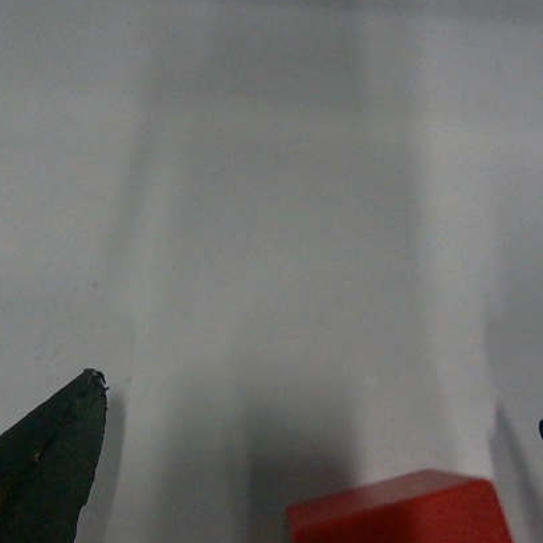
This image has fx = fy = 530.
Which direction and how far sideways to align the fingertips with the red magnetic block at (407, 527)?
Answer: The off-center distance of the red magnetic block at (407, 527) from the gripper centerline is 1.2 cm to the right.
